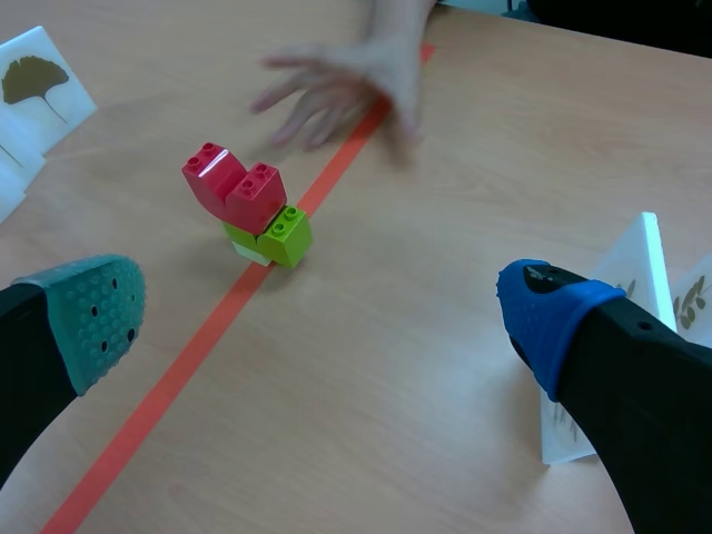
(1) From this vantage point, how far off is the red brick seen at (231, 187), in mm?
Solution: 308 millimetres
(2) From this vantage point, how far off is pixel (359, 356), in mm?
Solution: 333 millimetres
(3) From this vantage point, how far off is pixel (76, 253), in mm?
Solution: 399 millimetres
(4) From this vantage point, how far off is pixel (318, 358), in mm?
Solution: 334 millimetres
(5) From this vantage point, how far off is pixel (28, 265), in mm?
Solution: 394 millimetres
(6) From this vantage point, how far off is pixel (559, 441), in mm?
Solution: 258 millimetres
